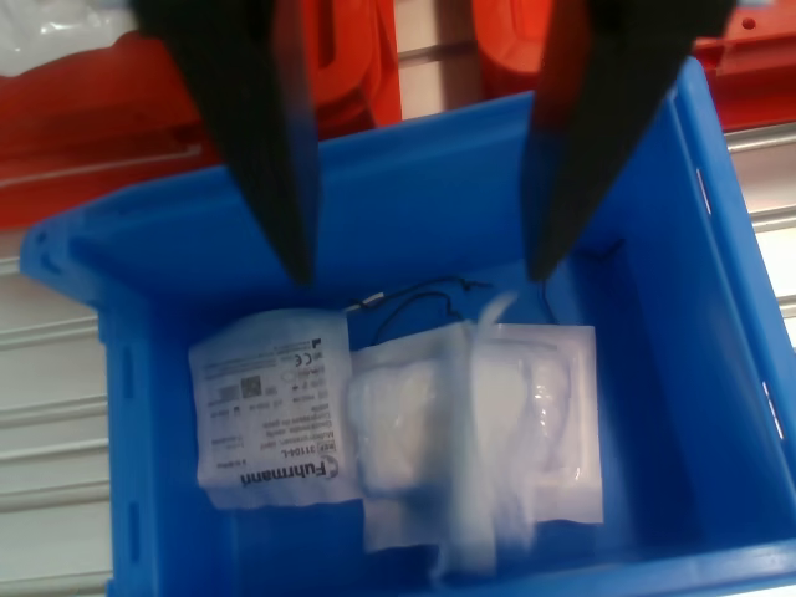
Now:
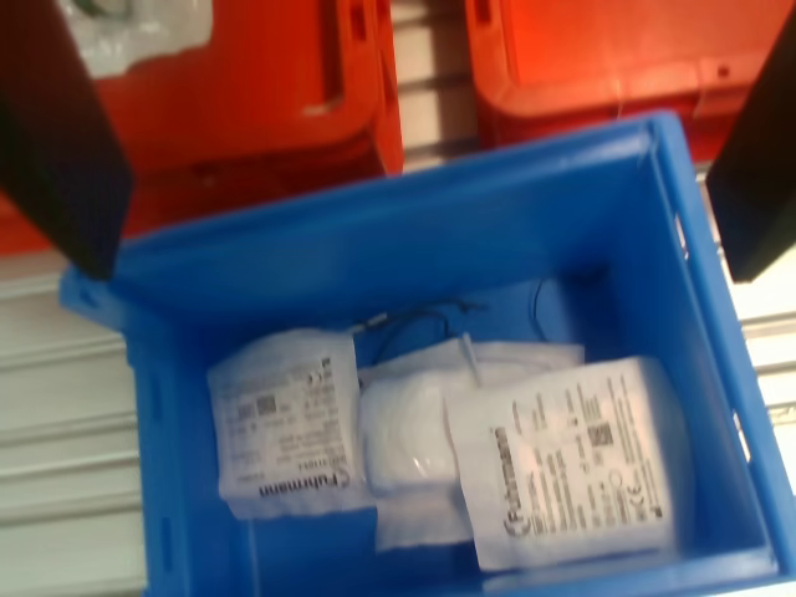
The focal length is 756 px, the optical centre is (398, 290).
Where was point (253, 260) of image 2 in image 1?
[230, 224]
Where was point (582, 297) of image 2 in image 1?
[594, 277]
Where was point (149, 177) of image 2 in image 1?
[128, 141]
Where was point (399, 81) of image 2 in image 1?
[400, 50]
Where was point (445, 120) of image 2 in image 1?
[449, 90]
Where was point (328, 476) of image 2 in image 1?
[316, 465]
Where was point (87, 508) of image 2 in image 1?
[63, 496]
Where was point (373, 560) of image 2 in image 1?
[363, 557]
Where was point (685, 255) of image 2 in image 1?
[707, 215]
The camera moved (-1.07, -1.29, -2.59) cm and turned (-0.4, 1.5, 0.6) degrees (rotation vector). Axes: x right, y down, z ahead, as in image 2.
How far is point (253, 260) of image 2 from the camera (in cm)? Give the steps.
Match in image 1: (230, 224)
Lens distortion: small
With the camera's turn undone = (230, 224) rotated by (0.4, -1.5, -0.6) degrees = (208, 220)
Disparity in x = 208 - 253 = -45 px
Pixels from centre = 208 - 398 = -190 px
Depth = (focal length * move right - pixels from centre * move ahead) / disparity = (756 * (-1.07) - (-190) * (-2.59)) / (-45) = (-808.92 - 492.1) / (-45) = -1301.02 / (-45) = 28.9 cm
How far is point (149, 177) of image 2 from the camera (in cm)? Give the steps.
Match in image 1: (128, 141)
Lens distortion: small
With the camera's turn undone = (128, 141) rotated by (0.4, -1.5, -0.6) degrees = (103, 137)
Disparity in x = 103 - 149 = -46 px
Pixels from centre = 103 - 398 = -295 px
Depth = (focal length * move right - pixels from centre * move ahead) / disparity = (756 * (-1.07) - (-295) * (-2.59)) / (-46) = (-808.92 - 764.05) / (-46) = -1572.97 / (-46) = 34.2 cm
